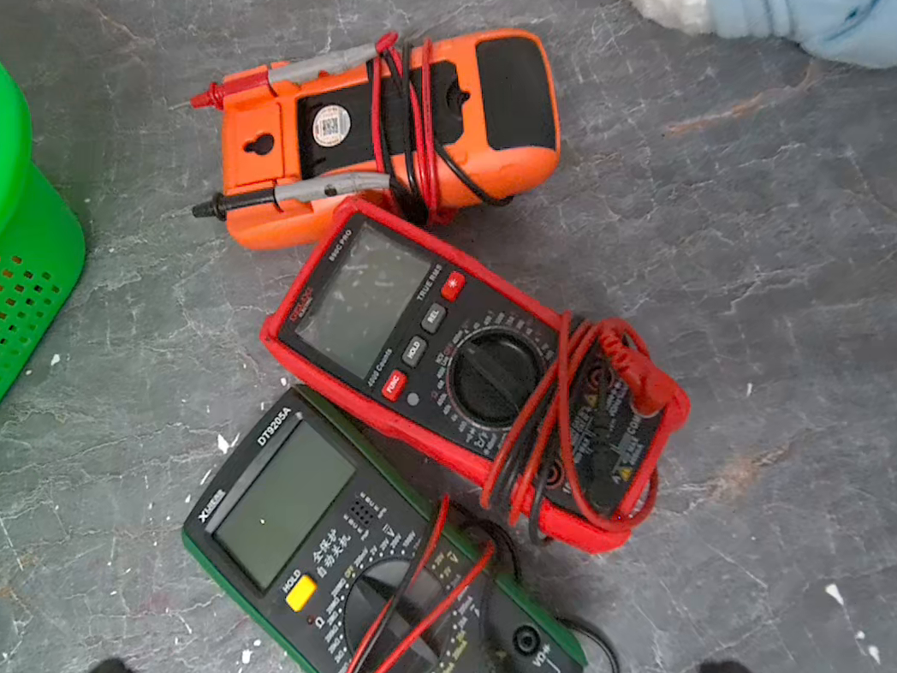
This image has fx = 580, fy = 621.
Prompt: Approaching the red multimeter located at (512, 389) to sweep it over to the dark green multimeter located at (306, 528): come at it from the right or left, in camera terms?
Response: right

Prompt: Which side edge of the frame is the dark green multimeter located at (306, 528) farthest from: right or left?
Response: right

